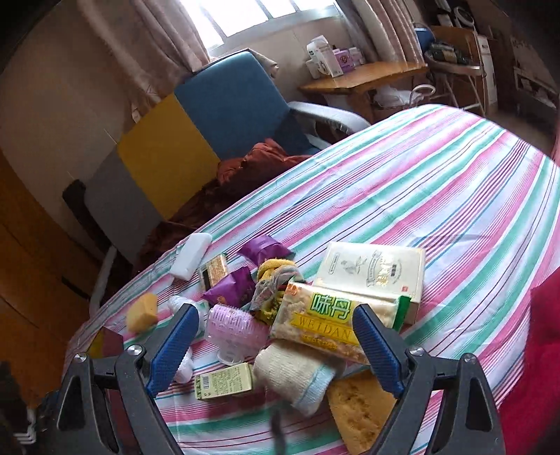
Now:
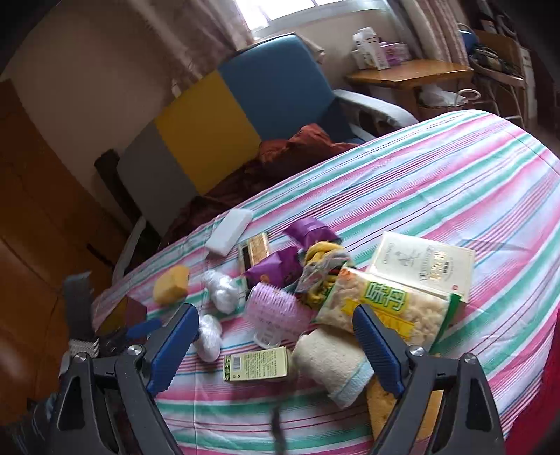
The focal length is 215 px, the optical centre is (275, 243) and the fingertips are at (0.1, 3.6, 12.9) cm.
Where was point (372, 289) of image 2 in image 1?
[317, 301]
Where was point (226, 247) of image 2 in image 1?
[189, 272]
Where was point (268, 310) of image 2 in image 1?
[227, 329]
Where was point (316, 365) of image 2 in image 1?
[274, 377]
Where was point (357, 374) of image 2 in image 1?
[314, 382]
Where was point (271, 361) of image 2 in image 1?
[235, 377]
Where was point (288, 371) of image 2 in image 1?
[252, 385]
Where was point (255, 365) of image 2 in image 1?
[222, 382]
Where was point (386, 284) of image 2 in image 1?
[330, 294]
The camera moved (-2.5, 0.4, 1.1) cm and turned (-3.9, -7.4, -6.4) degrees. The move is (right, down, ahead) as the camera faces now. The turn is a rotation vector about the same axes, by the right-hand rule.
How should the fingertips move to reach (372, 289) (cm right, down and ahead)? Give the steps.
In image 1: (317, 301)
Lens distortion: too large to triangulate
Depth ≈ 15.2 cm
Right of the camera ≈ 7.5 cm
Down from the camera ≈ 3.6 cm
From the fingertips = (right, down, depth) - fingertips = (7.5, 3.6, 15.2) - (0.1, 3.6, 12.9) = (7.4, 0.0, 2.3) cm
Would closing now pinch that exact spot? no
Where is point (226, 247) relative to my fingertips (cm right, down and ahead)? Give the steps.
In image 1: (189, 272)
Lens distortion: small
With the camera's turn undone = (189, 272) rotated by (3.9, 7.4, 6.4) degrees = (218, 249)
Shift in x = 218 - 226 = -8 px, too small to triangulate
Depth ≈ 36.5 cm
Right of the camera = (x - centre x) * depth / focal length = (226 - 275) * 36.5 / 215 = -8.3 cm
Down from the camera = (y - centre y) * depth / focal length = (247 - 243) * 36.5 / 215 = 0.7 cm
From the fingertips = (right, down, depth) - fingertips = (-8.3, 0.7, 36.5) - (0.1, 3.6, 12.9) = (-8.4, -2.9, 23.6) cm
Would closing now pinch that exact spot? no
